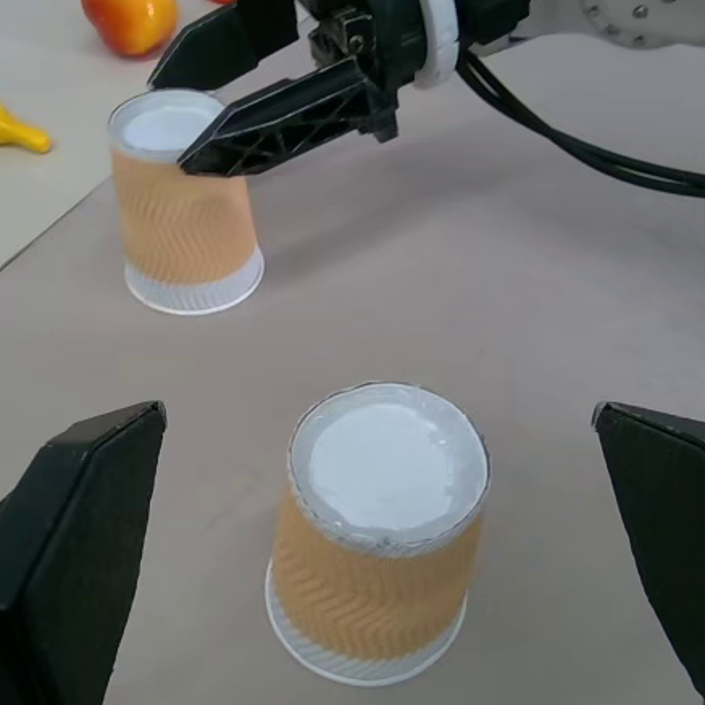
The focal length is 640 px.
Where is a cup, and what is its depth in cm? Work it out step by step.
Location: (186, 225)
Opposite edges: (154, 91), (204, 314)
Apparent span = sqrt((204 - 154)^2 + (314 - 91)^2) = 229 px
True span: about 10.3 cm
Depth = focal length * true span / apparent span = 640 * 10.3 / 229 = 28.8 cm
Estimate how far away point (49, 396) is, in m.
0.281
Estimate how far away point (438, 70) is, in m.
0.257
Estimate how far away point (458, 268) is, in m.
0.335
